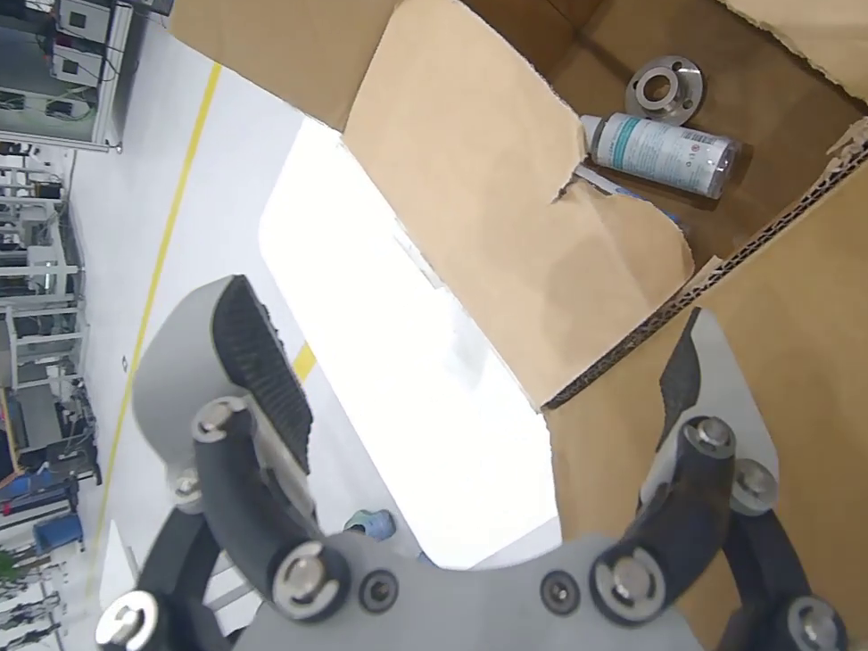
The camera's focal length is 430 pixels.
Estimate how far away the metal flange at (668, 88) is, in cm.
31.1
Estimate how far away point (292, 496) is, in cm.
8.2
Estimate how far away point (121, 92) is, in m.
2.865
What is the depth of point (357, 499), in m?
1.579
